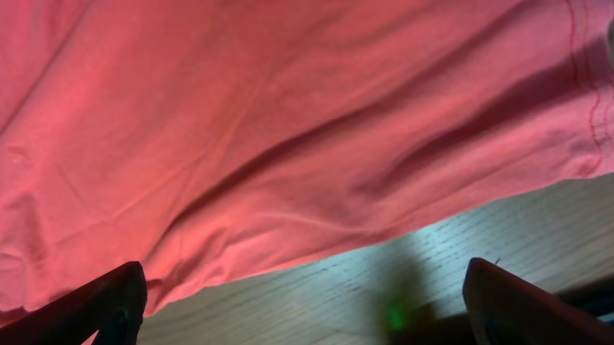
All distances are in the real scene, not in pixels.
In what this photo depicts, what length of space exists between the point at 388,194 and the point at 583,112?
0.411 ft

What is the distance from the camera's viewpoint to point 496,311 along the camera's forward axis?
0.08 m

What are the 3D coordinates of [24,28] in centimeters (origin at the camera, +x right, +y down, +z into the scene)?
(-19.3, -9.8, 21.5)

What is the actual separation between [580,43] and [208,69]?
22.1cm

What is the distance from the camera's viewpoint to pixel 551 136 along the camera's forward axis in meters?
0.20

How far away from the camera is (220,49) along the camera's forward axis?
0.21 m

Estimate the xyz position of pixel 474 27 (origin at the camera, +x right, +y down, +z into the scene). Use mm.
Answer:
(96, -83, 185)

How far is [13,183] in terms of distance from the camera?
26.1 centimetres

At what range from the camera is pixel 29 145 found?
0.25 meters

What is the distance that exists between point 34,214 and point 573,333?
35.4 centimetres

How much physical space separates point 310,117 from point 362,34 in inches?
2.37

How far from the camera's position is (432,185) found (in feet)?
0.72

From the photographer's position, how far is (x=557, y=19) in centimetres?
17.9

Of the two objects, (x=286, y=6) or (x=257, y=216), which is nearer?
(x=286, y=6)

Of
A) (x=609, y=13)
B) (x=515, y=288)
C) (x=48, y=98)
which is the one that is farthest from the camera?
(x=48, y=98)

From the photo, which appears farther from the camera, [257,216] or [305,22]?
[257,216]

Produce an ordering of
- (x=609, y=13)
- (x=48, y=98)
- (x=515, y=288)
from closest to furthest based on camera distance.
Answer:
(x=515, y=288), (x=609, y=13), (x=48, y=98)

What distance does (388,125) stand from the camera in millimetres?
212

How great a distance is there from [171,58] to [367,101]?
0.13 metres

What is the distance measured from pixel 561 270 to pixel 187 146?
0.942 ft

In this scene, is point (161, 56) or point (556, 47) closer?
point (556, 47)

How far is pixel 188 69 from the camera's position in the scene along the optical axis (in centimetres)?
21.4

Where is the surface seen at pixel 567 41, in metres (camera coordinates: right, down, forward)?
(0.147, -0.074, 0.183)
